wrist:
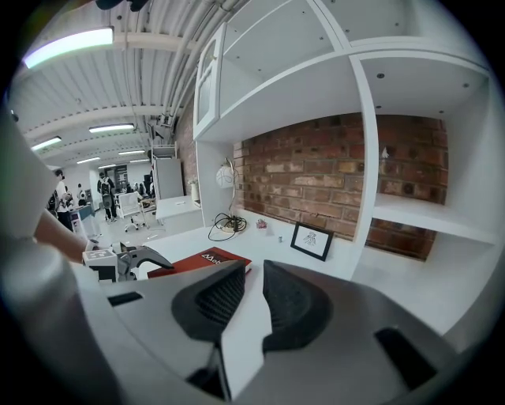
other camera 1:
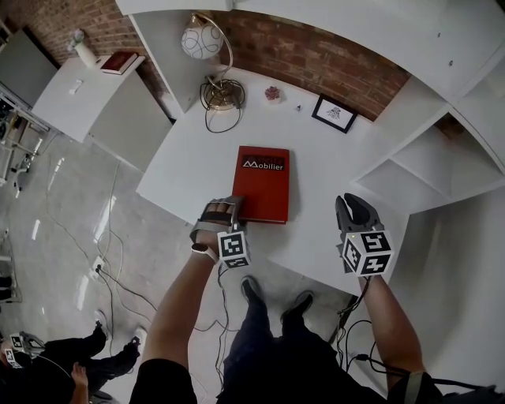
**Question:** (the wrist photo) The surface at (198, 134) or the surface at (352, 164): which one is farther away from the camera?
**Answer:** The surface at (198, 134).

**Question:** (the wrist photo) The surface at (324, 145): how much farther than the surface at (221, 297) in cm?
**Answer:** 33.8 cm.

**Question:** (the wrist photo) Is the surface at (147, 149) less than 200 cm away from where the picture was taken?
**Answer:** No.

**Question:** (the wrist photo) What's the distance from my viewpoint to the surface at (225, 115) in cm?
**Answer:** 34.6 cm.

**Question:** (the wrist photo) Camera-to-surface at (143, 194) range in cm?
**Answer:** 331.4 cm.

